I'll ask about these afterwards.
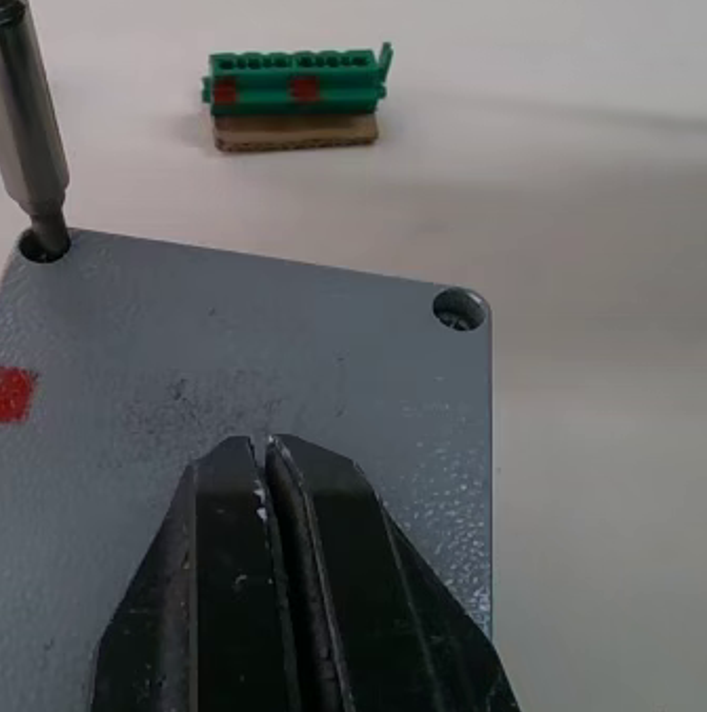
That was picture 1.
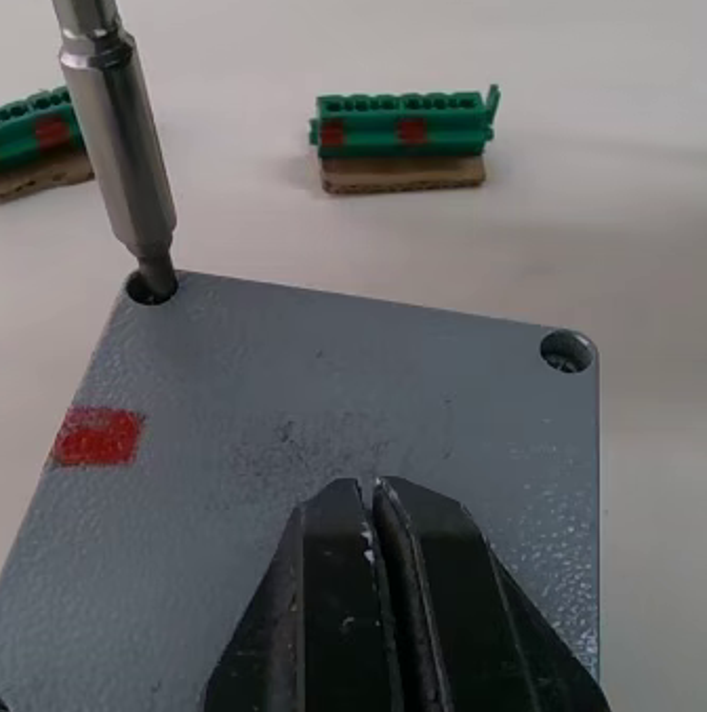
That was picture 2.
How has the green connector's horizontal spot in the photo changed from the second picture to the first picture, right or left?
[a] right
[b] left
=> [b] left
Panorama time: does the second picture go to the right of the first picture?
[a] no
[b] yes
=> [a] no
